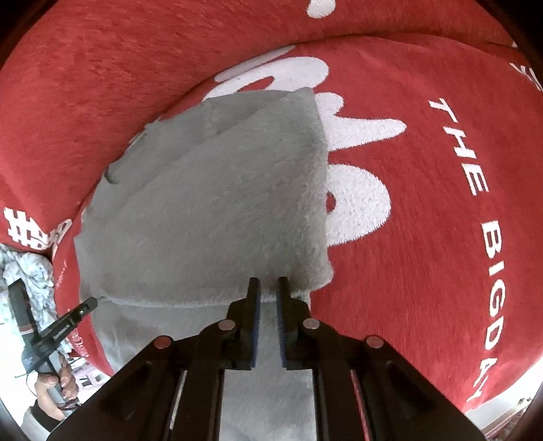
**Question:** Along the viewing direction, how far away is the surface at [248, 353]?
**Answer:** That's 6.9 centimeters.

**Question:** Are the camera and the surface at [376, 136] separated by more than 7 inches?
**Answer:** no

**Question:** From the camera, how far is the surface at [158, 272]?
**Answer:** The camera is 18.1 centimeters from the surface at [158, 272].

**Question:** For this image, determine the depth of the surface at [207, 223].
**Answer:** Estimated at 16.3 centimeters.

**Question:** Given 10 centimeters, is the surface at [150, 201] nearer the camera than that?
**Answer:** no

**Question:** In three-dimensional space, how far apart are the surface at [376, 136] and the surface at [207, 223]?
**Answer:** Roughly 15.1 centimeters in a straight line.

